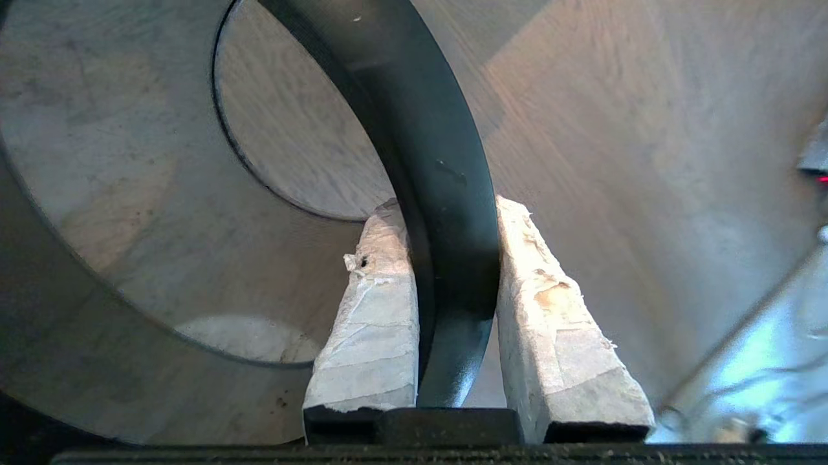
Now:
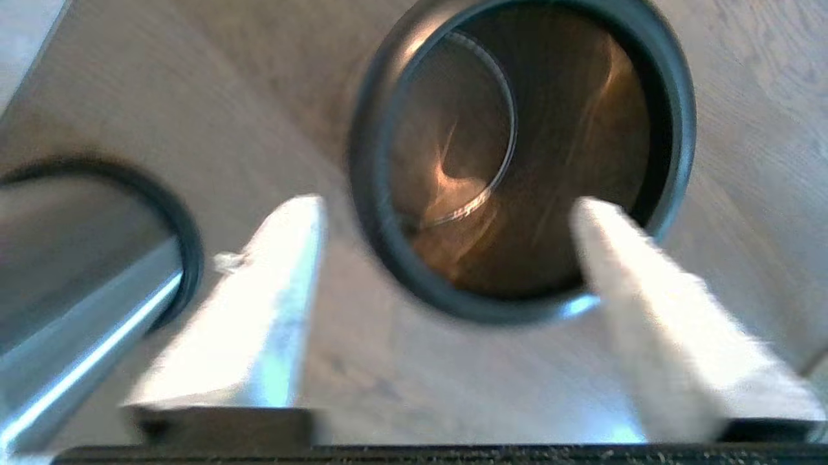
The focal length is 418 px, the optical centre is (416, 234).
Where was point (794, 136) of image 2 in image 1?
[688, 219]
